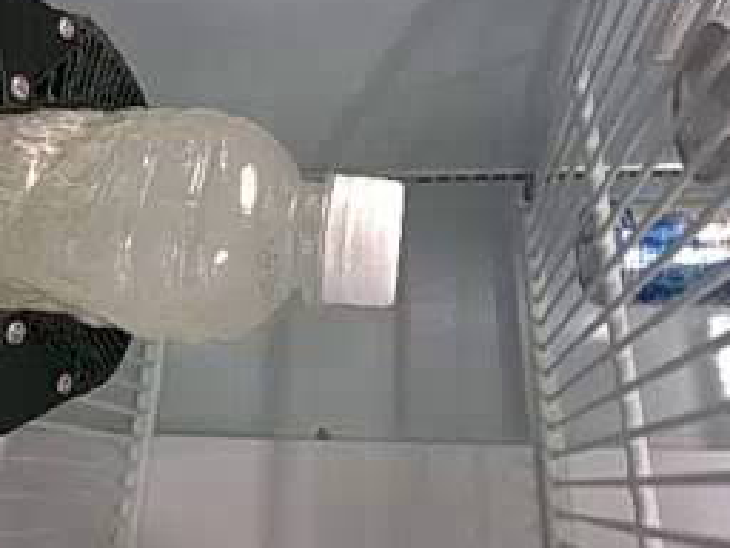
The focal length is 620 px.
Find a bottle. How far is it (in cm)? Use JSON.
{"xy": [212, 221], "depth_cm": 12.8}
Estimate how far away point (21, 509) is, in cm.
41.6
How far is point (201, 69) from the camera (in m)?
0.365
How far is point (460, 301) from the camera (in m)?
0.475
